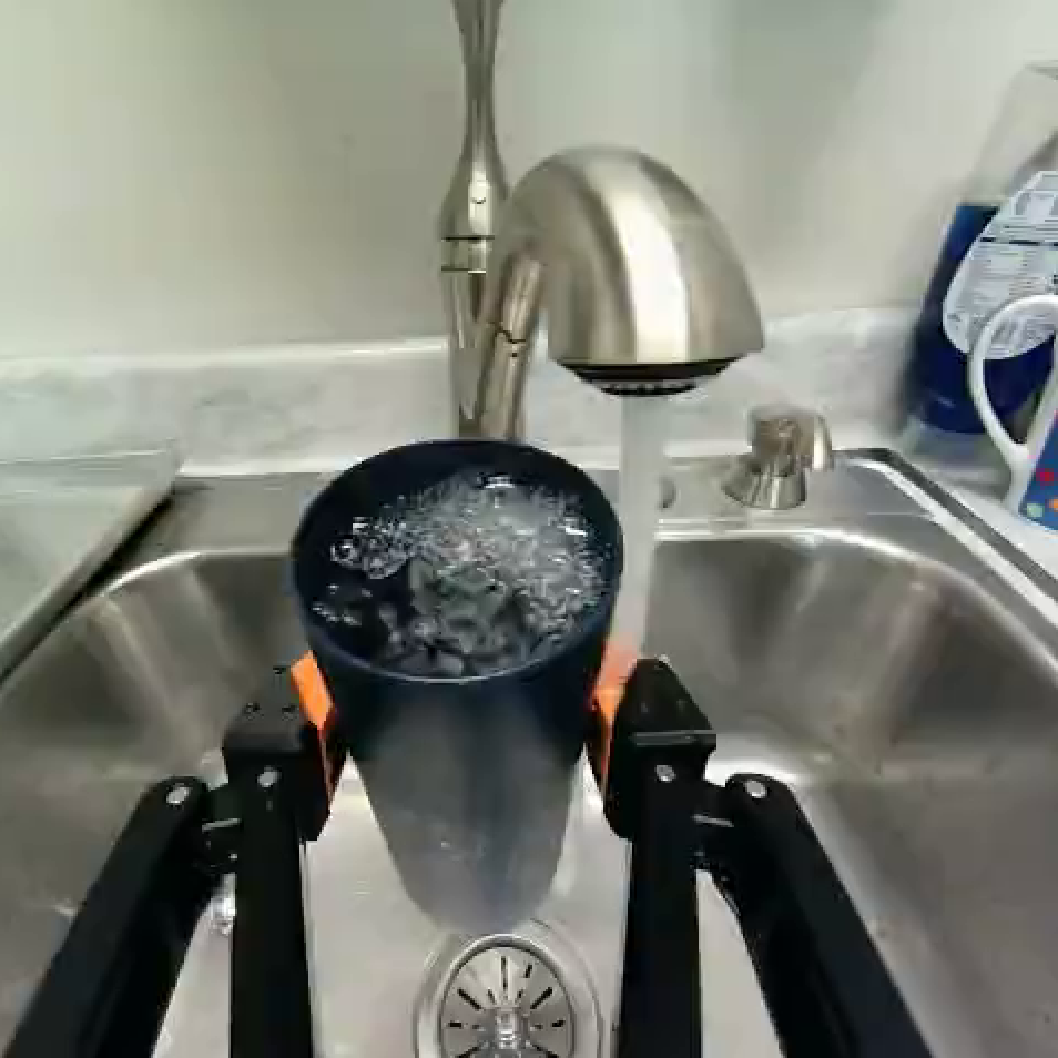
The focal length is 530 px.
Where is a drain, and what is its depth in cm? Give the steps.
Location: (502, 997)
Opposite edges: (424, 990), (591, 990)
Span in pixels = 591 − 424 = 167 px
Actual span ≈ 10.6 cm
Depth = focal length × actual span ÷ span in pixels = 530 × 10.6 ÷ 167 = 33.6 cm
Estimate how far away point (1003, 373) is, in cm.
33.9
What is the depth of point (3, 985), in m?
0.26
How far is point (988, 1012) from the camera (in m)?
0.25
